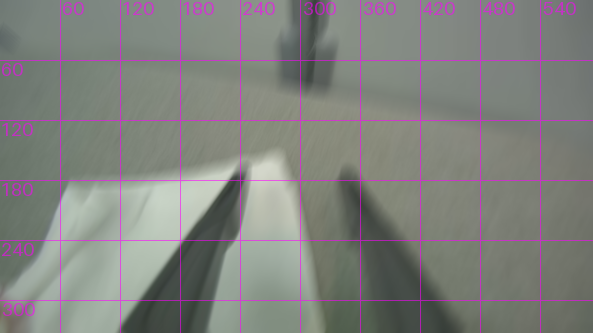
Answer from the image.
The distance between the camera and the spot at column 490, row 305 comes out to 0.106 m.
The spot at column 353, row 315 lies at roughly 0.105 m from the camera.
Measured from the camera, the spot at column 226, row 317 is 0.101 m away.
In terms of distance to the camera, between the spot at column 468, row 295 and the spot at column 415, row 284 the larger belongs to the spot at column 468, row 295.
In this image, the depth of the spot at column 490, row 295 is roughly 0.107 m.
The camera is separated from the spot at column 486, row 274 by 0.111 m.
